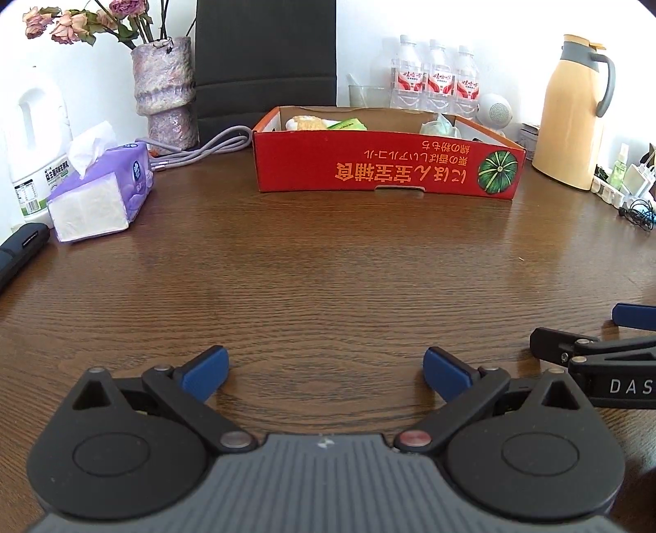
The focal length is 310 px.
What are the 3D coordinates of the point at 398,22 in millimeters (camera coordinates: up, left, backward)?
(506, -143, -447)

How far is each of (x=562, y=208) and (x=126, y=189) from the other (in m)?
0.554

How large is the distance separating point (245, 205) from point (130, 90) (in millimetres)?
534

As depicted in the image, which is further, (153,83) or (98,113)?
(98,113)

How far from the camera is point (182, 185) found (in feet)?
1.198

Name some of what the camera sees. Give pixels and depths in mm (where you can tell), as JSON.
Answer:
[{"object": "green packet", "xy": [349, 124]}, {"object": "purple tissue pack", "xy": [103, 193], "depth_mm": 237}, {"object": "white jug", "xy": [33, 144]}, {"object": "yellow thermos", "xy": [574, 111]}, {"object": "shallow red cardboard box", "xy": [386, 164], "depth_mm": 311}]

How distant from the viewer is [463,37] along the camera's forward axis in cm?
45.2

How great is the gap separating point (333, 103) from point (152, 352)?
473 mm

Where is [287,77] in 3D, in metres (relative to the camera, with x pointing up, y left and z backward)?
(0.333, 0.067, -0.437)

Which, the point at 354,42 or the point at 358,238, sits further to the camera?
the point at 354,42

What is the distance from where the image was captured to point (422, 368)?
0.497 feet

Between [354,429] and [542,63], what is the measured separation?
82.5 cm

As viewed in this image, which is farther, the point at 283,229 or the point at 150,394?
the point at 283,229

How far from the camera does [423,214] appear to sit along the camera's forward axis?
29.0cm

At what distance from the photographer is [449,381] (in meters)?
0.109

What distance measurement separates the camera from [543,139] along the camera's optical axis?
444 millimetres

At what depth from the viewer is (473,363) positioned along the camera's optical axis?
0.152 metres

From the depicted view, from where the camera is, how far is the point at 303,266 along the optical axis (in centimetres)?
22.2
